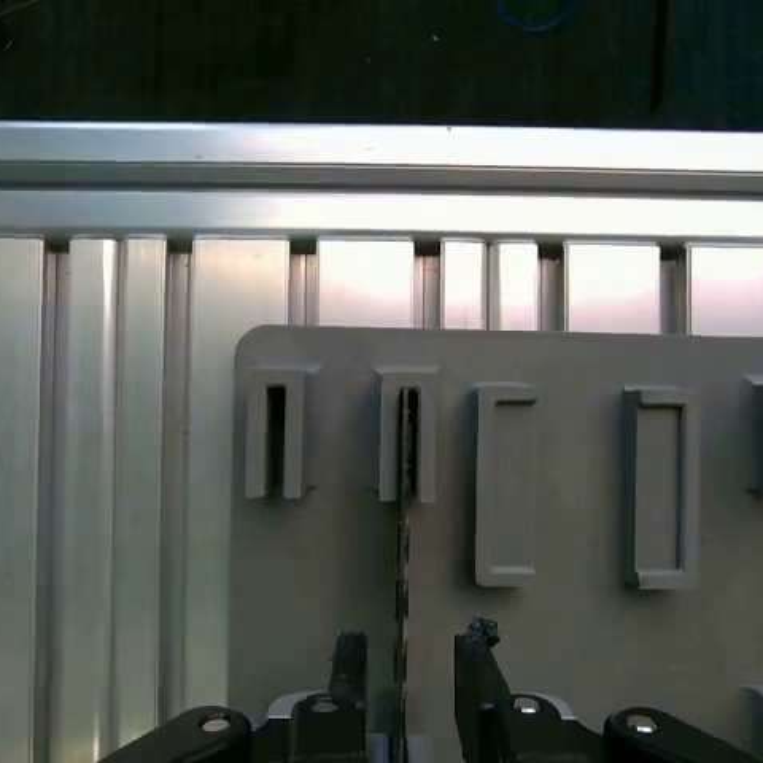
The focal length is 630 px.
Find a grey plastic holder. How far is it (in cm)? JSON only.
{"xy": [662, 414], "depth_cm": 18.4}
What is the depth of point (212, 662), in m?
0.196
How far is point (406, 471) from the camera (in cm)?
16.7
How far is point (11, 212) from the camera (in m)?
0.199
